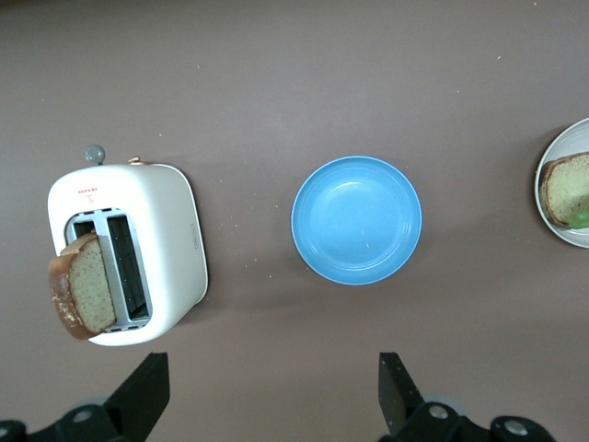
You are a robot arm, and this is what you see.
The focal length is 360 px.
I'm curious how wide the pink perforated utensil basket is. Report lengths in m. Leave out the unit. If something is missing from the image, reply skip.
skip
Do you know how wide the blue plate is? Report lengths in m. Leave out the unit. If something is missing from the image, reply skip.
0.200
